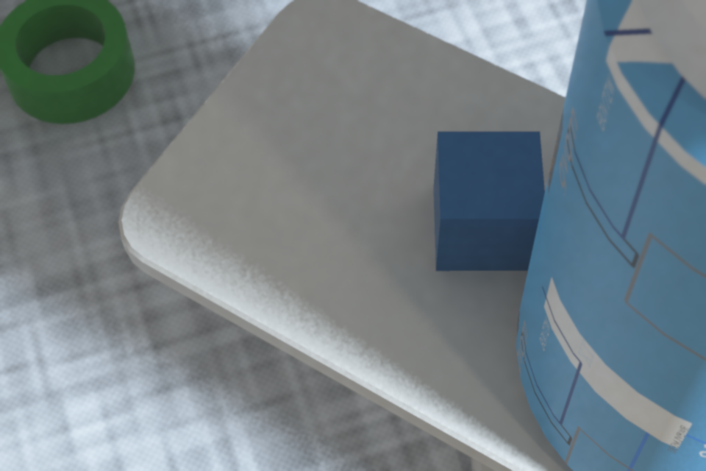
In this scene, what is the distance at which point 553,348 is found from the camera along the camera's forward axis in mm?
259

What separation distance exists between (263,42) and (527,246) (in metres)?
0.10

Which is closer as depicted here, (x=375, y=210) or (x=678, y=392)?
(x=678, y=392)

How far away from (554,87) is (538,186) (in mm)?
172

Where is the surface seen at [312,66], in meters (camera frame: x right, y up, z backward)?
(-0.011, 0.046, -0.349)

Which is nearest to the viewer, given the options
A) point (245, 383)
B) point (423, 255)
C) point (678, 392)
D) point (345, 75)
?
point (678, 392)

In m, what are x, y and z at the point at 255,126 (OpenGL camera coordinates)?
(-0.026, 0.029, -0.340)

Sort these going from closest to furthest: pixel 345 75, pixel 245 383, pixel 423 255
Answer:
pixel 423 255
pixel 345 75
pixel 245 383

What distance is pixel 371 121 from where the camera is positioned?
34.0cm

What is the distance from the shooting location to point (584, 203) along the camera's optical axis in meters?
0.21

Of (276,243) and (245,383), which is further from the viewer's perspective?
(245,383)

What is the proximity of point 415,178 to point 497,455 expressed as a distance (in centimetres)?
7.8

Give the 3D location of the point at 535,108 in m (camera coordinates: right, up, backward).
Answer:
(0.049, 0.034, -0.341)

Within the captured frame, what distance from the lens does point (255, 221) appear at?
0.33m

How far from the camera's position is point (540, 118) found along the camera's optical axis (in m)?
0.34

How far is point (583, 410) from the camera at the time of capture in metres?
0.26

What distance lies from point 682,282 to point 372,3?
0.30 meters

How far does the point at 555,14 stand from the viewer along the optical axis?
480 millimetres

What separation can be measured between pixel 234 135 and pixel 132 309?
0.10 metres

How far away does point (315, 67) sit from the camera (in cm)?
34.9

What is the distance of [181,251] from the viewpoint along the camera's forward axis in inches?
12.62

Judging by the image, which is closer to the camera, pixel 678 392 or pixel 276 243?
pixel 678 392

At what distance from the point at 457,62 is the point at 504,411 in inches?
4.06
